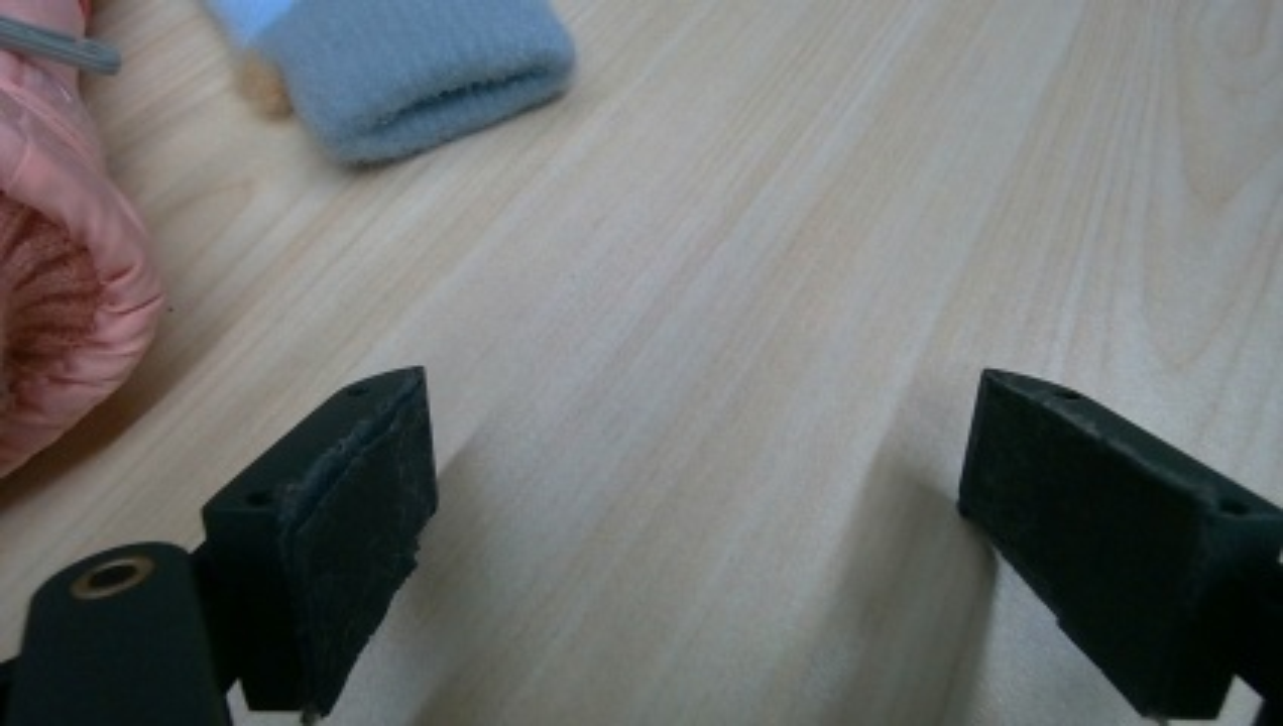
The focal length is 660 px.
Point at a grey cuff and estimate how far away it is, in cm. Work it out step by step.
Position in the image: (413, 68)
Edge pixels: (285, 81), (567, 81)
Size in the image = 567 - 285 = 282 px
Real size ~ 5.6 cm
Distance = focal length * real size / size in the image = 660 * 5.6 / 282 = 13.1 cm
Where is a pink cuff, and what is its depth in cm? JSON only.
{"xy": [62, 288], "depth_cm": 9.1}
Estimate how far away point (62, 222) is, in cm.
8.4
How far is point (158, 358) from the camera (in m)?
0.114
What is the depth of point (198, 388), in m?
0.111
